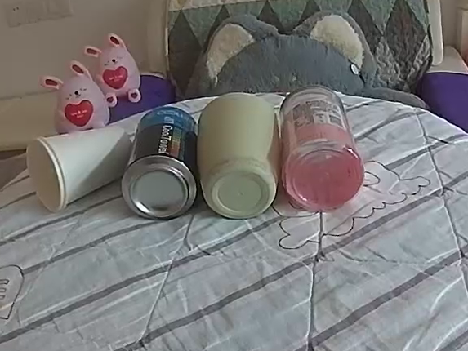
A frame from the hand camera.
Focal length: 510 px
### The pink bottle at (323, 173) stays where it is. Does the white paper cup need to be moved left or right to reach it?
right

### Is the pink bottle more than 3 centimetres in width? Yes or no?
Yes

